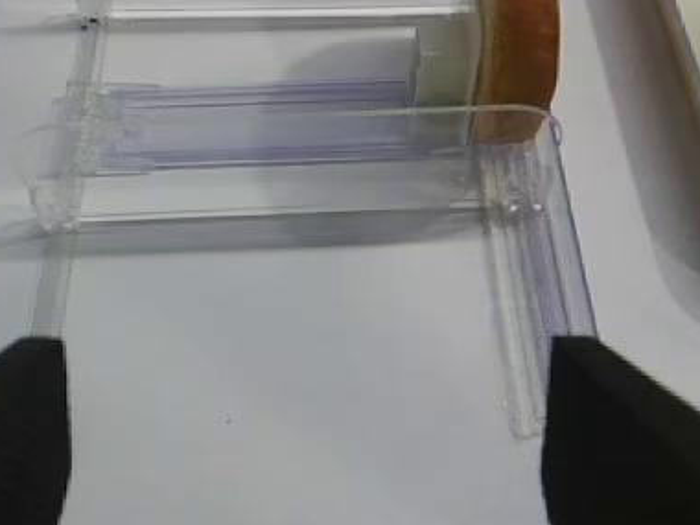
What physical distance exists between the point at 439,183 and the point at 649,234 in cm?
7.3

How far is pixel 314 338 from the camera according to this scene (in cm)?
29.8

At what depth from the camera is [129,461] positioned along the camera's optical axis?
0.916ft

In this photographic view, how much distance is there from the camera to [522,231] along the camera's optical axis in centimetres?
31.4

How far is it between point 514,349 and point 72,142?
0.600ft

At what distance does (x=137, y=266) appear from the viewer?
0.31 meters

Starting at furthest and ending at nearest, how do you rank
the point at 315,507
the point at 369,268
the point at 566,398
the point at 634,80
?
the point at 634,80
the point at 369,268
the point at 315,507
the point at 566,398

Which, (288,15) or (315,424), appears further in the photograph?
(288,15)

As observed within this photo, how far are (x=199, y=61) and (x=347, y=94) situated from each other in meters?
0.06

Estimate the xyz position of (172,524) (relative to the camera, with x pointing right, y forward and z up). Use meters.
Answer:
(-0.052, 0.270, -0.076)

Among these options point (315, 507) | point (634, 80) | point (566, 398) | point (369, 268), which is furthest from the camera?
point (634, 80)

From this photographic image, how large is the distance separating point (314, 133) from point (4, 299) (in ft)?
0.42

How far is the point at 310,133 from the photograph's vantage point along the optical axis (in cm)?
34.4

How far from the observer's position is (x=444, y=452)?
27.7 cm

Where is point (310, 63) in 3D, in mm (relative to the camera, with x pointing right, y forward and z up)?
(-16, 361, 81)

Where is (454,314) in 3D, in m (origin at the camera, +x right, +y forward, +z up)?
(0.034, 0.301, -0.017)

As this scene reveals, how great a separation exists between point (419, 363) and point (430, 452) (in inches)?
1.12

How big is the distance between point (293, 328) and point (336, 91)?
10.6 cm

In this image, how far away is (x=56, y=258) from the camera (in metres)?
0.32

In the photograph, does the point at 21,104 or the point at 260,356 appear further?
the point at 21,104

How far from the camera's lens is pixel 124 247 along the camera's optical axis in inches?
12.49

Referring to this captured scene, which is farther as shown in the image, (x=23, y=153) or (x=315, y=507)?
(x=23, y=153)

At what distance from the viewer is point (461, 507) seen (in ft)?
0.88
